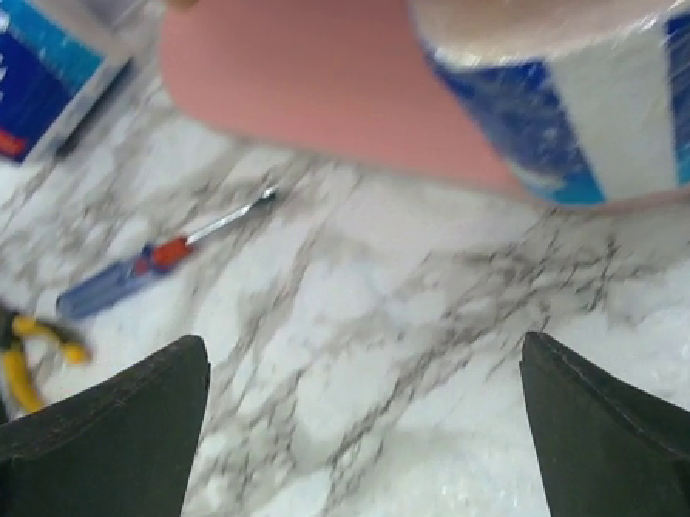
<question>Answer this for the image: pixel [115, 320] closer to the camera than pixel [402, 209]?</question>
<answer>No.</answer>
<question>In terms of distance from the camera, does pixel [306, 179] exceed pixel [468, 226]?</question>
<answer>Yes.</answer>
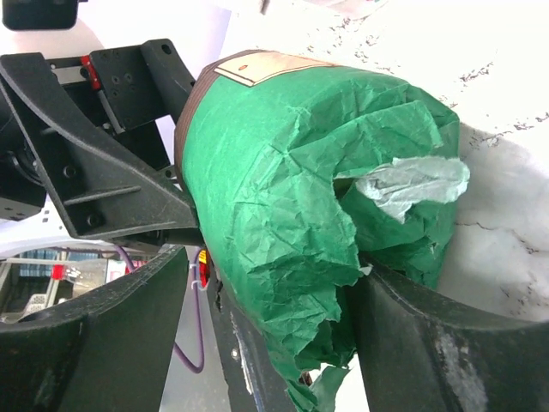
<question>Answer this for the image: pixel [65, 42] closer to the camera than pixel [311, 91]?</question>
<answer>No.</answer>
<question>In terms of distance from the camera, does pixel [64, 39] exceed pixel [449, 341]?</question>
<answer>Yes.</answer>
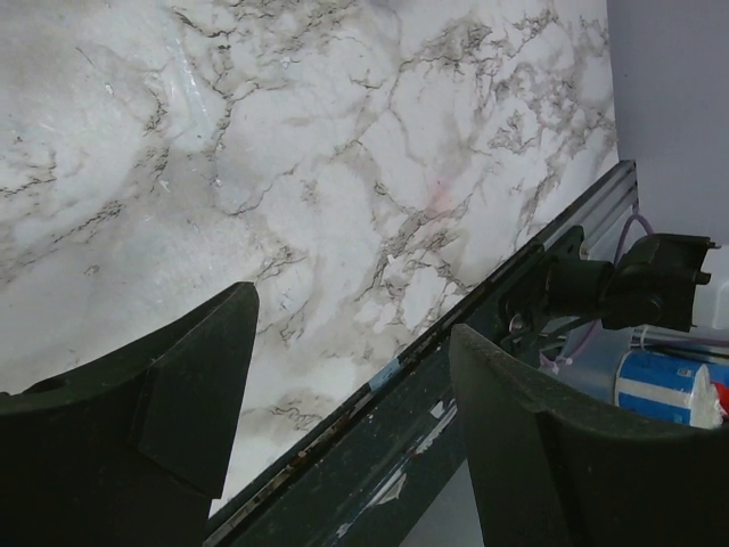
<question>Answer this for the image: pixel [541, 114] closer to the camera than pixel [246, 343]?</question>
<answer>No.</answer>
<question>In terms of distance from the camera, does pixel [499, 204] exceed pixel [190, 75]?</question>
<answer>Yes.</answer>
